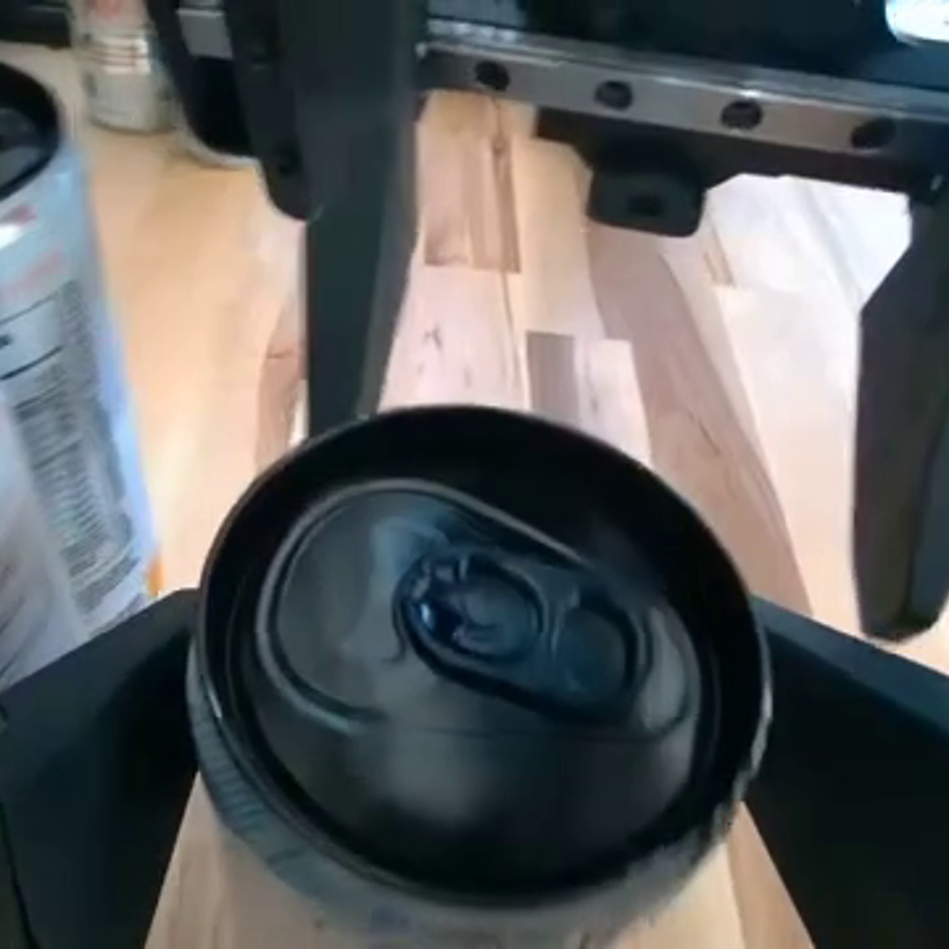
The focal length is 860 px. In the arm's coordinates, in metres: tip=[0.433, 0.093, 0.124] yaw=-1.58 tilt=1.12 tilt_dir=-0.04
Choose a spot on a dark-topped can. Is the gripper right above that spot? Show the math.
Dark-topped can: at (478, 647)
Where the gripper would land: (468, 621)
Offset right in the image ~ -0.003 m
Offset up in the image ~ -0.016 m
Image right, in the arm's axes = (cos(yaw), sin(yaw)) = (cos(-1.58), sin(-1.58)) = (-0.009, -1.000)
Image up, in the arm's axes = (-sin(yaw), cos(yaw)) = (1.000, -0.009)
Move = offset right * image right + offset up * image up = -0.003 * (-0.009, -1.000) + (-0.016) * (1.000, -0.009) = (-0.016, 0.003) m
New position = tip + move = (0.433, 0.093) + (-0.016, 0.003) = (0.417, 0.096) m
Distance to move = sqrt((-0.016)**2 + 0.003**2) = 0.016 m
Lined up (within 0.02 m)? 0.016 < 0.02, so yes
